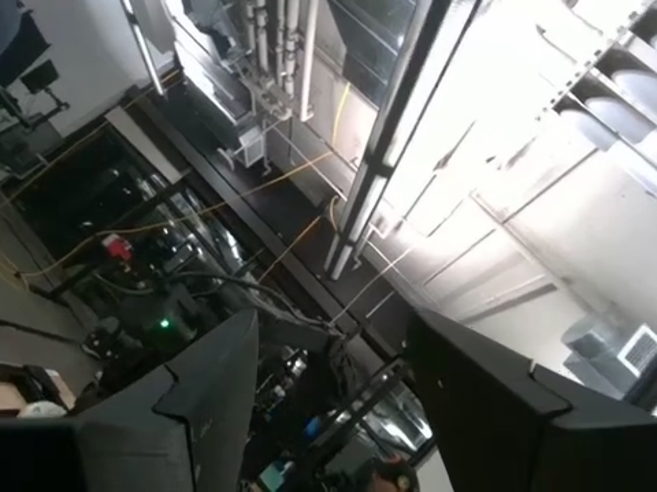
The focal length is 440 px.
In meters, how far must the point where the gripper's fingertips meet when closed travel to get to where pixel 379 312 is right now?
4.660

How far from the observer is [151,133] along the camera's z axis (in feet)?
15.686

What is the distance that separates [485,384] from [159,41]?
5005 mm

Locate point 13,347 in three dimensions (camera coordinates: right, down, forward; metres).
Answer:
(-2.040, 0.659, 2.705)

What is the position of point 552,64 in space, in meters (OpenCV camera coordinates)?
(0.806, -0.656, 1.655)

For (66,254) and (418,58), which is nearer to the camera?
(418,58)

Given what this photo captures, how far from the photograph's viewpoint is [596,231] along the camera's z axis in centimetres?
251.4

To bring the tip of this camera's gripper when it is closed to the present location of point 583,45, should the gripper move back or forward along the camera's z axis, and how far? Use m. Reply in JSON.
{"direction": "forward", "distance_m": 1.417}

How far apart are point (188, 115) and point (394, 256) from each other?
9.057 feet

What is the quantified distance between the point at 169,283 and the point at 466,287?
3.643 meters

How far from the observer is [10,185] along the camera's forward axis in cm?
440.3

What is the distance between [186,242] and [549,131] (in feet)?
11.361

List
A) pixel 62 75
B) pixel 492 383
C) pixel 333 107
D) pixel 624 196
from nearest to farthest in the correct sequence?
1. pixel 492 383
2. pixel 624 196
3. pixel 333 107
4. pixel 62 75

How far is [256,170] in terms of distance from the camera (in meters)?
4.857

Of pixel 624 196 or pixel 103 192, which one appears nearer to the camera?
pixel 624 196

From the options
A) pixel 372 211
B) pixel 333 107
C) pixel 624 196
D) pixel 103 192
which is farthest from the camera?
pixel 103 192

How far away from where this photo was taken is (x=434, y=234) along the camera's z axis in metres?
3.714

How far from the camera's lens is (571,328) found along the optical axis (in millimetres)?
2886

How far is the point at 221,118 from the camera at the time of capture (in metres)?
4.616

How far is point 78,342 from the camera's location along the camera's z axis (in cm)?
378.4

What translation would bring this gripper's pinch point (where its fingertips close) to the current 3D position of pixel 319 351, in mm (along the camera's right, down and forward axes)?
(-17, 140, 560)

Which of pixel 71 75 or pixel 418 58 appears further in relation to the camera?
pixel 71 75

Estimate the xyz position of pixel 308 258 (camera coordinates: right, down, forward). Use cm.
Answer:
(-21.8, 13.8, 470.7)

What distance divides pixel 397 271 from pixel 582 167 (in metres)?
2.455

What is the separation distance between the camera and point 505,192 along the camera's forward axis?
9.263 ft

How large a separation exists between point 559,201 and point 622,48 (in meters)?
1.246

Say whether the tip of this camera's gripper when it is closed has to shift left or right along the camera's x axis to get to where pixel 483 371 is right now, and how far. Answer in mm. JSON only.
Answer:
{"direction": "right", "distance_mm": 23}
